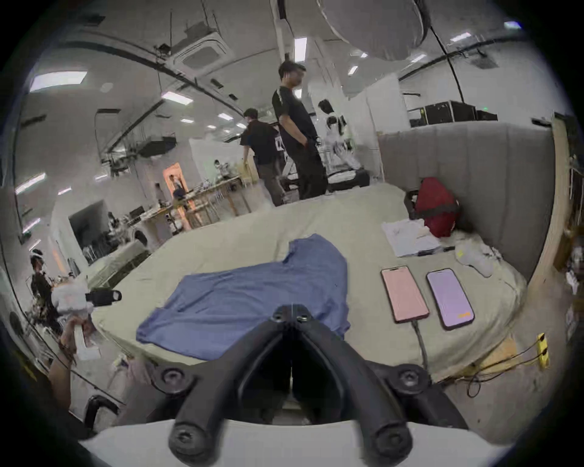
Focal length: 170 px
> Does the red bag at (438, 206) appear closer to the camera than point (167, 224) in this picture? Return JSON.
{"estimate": true}
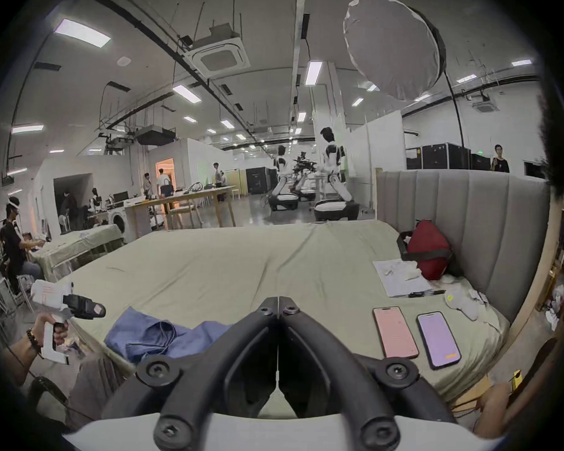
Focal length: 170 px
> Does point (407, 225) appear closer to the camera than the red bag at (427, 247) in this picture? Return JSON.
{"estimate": false}
